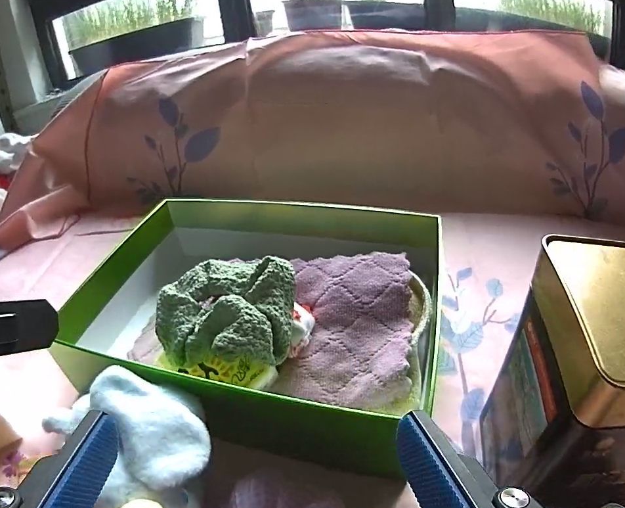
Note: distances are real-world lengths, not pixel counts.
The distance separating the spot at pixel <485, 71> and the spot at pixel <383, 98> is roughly 156 millimeters.
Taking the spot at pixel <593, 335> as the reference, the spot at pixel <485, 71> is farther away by 359 millimeters.
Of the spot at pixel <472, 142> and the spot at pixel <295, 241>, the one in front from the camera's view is the spot at pixel <295, 241>.
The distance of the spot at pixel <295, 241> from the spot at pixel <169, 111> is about 305 millimeters.
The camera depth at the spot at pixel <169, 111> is 530 millimeters.
